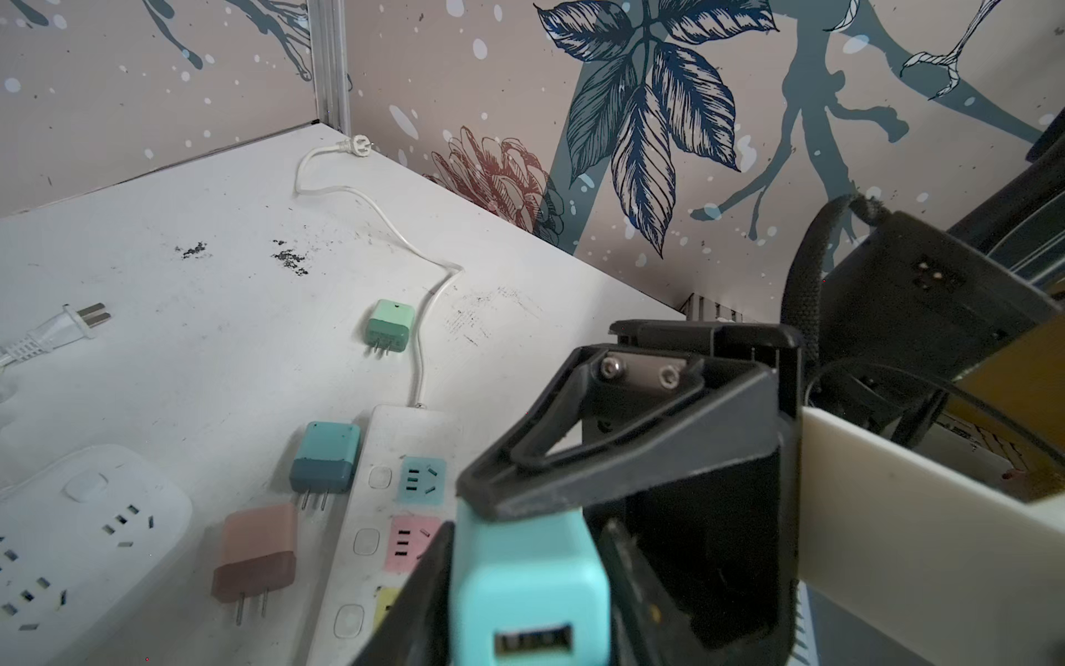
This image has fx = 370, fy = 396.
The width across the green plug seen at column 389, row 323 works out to 44 millimeters.
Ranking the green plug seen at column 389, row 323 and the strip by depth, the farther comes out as the green plug.
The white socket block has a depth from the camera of 223 millimeters.
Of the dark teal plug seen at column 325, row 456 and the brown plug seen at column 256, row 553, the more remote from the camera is the dark teal plug.
